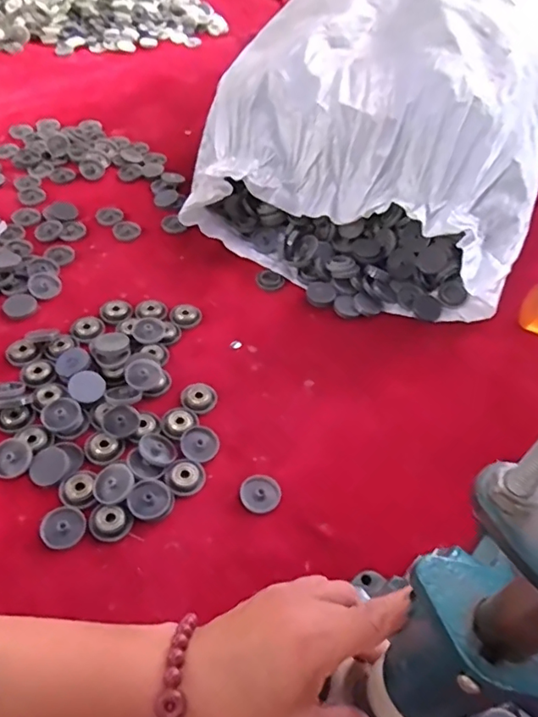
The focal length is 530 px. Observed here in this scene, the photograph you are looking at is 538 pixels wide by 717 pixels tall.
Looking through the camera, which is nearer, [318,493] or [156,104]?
[318,493]

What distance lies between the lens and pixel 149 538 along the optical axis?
1.349 ft

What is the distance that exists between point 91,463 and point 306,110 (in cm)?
48.3

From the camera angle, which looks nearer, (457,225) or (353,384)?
(353,384)

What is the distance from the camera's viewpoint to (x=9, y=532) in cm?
40.8

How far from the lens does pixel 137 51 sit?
112.3 centimetres

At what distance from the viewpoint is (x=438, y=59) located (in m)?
0.680

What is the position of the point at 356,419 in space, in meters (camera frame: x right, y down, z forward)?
(0.084, 0.060, 0.515)

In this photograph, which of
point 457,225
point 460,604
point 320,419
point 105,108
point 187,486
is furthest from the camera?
point 105,108

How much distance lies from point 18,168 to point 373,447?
64.6cm

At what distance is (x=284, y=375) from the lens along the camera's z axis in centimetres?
54.4

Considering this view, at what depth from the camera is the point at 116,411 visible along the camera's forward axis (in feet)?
1.557

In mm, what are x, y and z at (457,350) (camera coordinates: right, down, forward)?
(206, -7, 588)

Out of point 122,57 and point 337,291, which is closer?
point 337,291

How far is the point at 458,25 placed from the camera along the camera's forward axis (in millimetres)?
726

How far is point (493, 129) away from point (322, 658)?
2.051ft

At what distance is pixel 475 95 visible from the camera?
660 millimetres

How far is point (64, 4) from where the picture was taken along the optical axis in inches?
44.39

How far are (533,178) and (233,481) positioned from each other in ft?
1.775

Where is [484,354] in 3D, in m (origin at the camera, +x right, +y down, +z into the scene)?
(0.233, -0.003, 0.583)

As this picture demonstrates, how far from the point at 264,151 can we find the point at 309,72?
0.107 metres

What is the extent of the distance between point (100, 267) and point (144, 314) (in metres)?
0.111

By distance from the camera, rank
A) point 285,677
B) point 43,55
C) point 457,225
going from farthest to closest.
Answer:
1. point 43,55
2. point 457,225
3. point 285,677
